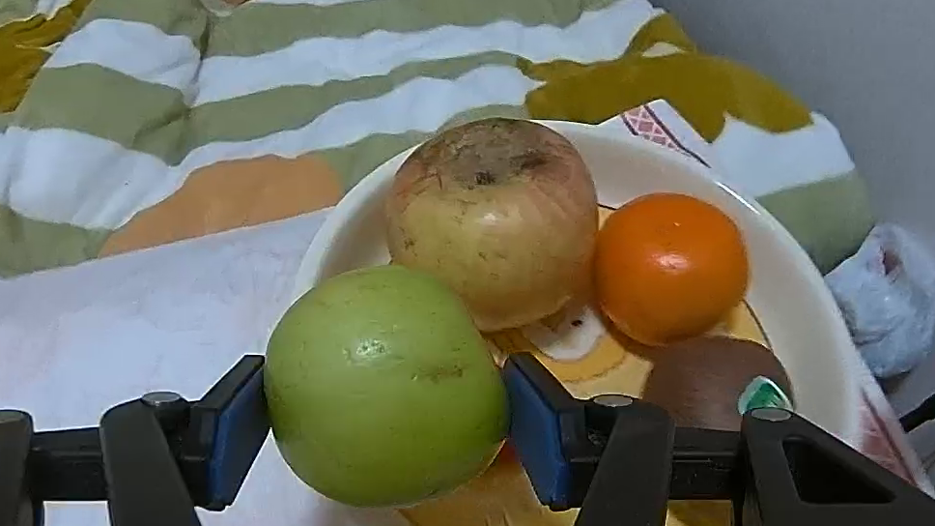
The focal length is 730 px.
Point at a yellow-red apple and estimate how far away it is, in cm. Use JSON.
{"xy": [494, 221], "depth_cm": 21.6}
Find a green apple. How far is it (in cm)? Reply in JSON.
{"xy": [387, 386], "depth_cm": 12.5}
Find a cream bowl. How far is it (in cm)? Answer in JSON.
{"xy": [817, 299], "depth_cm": 23.9}
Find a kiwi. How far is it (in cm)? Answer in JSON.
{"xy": [721, 386], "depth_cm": 19.8}
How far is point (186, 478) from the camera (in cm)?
10.6
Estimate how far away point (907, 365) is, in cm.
59.2
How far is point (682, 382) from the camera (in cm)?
20.5
